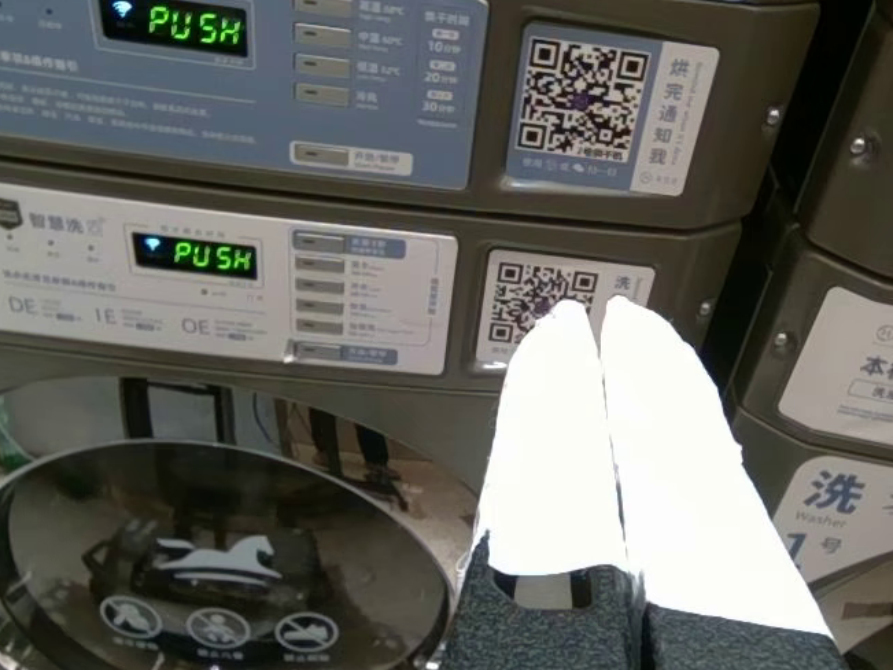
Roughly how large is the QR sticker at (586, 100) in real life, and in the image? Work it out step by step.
Real size ≈ 6.2 cm
Endpoints: (522, 91), (639, 108)
Size in the image = √((639 − 522)² + (108 − 91)²) = 118 px
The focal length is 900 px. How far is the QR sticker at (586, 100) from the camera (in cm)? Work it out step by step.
Distance = focal length × real size ÷ size in the image = 900 × 6.2 ÷ 118 = 47.3 cm
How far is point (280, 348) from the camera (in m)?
0.559
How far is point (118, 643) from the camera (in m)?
0.786
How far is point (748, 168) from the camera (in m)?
0.510
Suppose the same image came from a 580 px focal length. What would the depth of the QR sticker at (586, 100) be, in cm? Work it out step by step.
Distance = focal length × real size ÷ size in the image = 580 × 6.2 ÷ 118 = 30.5 cm
